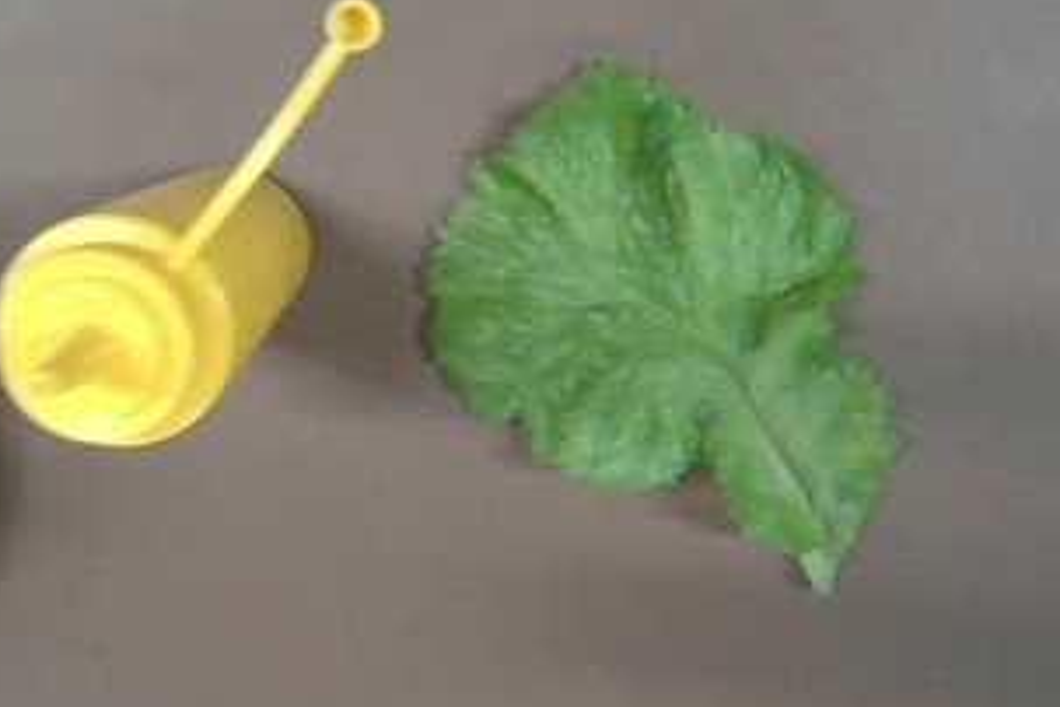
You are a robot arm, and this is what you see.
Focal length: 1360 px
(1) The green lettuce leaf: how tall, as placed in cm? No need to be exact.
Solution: As it sits, the green lettuce leaf is 3 centimetres tall.
